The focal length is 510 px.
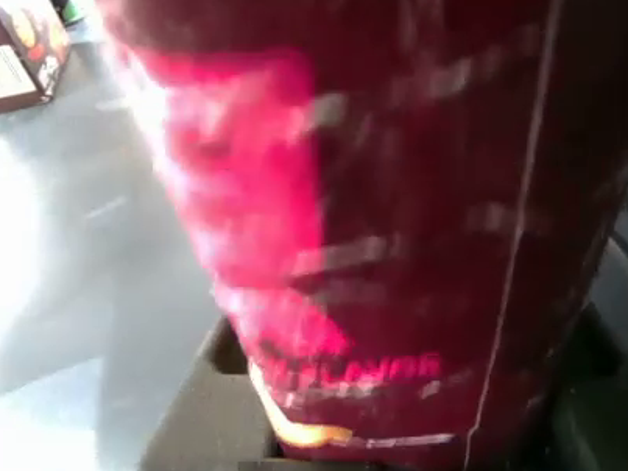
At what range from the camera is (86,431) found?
0.190 m

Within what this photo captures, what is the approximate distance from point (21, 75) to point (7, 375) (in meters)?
0.199

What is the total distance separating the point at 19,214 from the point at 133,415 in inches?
5.52

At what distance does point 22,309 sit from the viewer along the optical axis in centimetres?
23.4

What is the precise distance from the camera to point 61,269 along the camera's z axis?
0.247 meters

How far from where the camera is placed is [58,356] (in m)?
0.215

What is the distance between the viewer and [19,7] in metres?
0.331

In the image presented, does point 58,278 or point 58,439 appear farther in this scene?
point 58,278

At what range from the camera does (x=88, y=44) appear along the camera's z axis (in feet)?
1.337

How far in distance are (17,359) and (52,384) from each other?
2.2cm

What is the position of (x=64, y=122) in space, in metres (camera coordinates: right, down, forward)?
(-0.152, -0.070, 0.328)

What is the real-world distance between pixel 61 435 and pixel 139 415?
0.090 ft

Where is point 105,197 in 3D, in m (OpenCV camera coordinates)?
(-0.108, -0.020, 0.276)

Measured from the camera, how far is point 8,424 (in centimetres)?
19.7

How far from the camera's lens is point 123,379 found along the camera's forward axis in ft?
0.666

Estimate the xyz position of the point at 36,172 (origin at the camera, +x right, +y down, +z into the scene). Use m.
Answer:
(-0.152, -0.035, 0.295)

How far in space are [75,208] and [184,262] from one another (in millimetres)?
76

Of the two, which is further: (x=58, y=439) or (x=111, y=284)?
(x=111, y=284)

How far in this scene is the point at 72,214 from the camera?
0.270 metres

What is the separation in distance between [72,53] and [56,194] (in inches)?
6.68
